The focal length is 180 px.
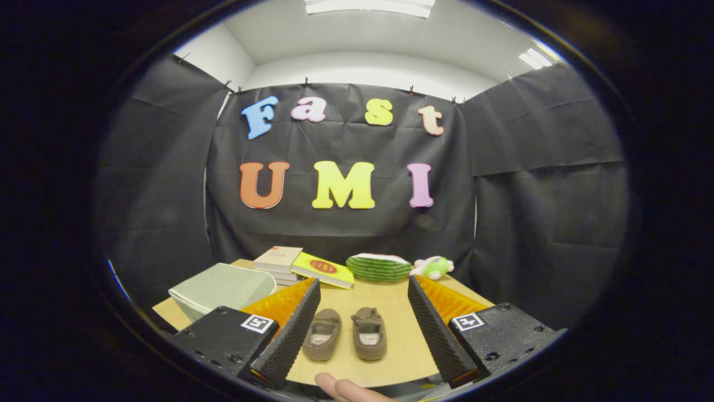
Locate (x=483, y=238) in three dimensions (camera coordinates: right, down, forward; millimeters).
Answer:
(786, 224, 1001)

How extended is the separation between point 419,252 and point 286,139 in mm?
1158

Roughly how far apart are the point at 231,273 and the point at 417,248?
39.33 inches

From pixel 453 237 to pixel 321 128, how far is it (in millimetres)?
1171

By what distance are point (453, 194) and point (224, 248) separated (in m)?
1.549

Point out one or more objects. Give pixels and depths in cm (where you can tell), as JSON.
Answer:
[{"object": "yellow book", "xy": [323, 269], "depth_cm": 70.6}, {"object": "pale green-grey storage box", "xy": [223, 288]}, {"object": "wooden table", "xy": [390, 301], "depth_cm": 56.1}, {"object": "watermelon-slice plush", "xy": [380, 268], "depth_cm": 73.0}]

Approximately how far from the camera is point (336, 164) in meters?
1.044

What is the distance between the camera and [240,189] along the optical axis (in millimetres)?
942

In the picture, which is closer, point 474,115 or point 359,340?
point 359,340

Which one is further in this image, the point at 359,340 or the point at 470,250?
the point at 470,250

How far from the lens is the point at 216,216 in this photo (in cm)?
90.8

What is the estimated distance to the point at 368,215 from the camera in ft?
3.456

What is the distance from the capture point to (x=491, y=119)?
876 millimetres

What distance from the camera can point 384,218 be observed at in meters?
1.060

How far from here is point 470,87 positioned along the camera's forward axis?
1139 mm

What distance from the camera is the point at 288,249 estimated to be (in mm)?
832

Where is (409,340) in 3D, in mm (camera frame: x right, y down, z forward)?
(117, 380, 332)

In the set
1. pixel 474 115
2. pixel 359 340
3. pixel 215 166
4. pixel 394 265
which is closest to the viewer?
pixel 359 340
